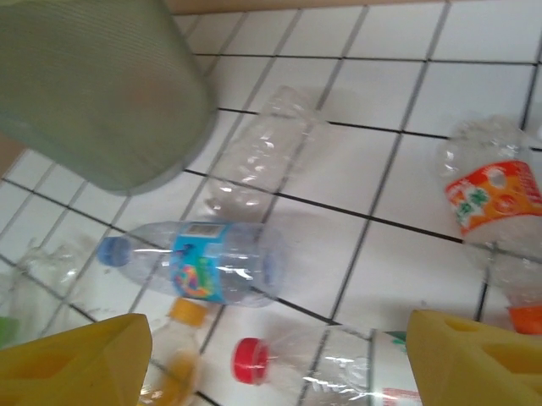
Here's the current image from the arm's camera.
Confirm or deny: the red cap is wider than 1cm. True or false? True
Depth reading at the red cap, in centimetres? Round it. 24
